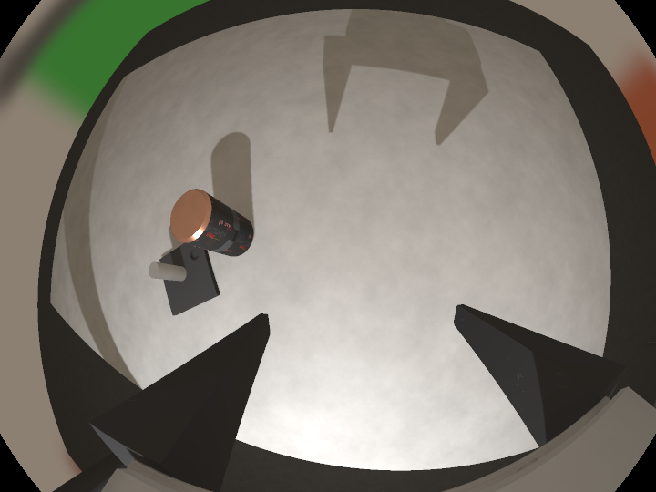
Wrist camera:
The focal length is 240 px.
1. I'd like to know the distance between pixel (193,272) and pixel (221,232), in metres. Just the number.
0.137
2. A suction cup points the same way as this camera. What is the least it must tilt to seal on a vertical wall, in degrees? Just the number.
77
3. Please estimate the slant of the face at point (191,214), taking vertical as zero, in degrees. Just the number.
90
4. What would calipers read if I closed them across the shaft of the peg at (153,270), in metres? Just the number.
0.025
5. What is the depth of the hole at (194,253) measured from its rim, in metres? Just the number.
0.006
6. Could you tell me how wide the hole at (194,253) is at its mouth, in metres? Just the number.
0.021
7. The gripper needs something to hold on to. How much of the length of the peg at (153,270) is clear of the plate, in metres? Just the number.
0.066
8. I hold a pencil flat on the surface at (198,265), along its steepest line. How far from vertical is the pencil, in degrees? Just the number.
90
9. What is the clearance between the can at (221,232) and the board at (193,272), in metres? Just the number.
0.028
